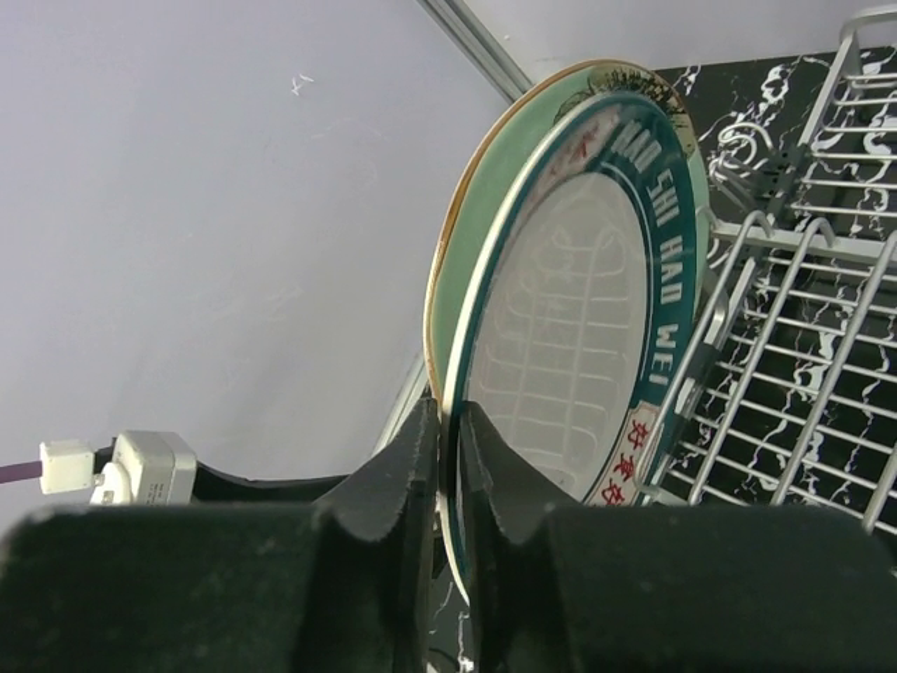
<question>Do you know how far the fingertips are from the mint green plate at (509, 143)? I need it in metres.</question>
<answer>~0.075 m.</answer>
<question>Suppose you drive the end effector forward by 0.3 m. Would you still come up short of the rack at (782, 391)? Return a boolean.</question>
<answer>False</answer>
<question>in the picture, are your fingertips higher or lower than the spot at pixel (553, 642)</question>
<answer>Higher.</answer>
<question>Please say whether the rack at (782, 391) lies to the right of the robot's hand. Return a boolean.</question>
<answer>True</answer>
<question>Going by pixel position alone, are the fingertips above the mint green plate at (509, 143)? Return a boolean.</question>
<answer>False.</answer>
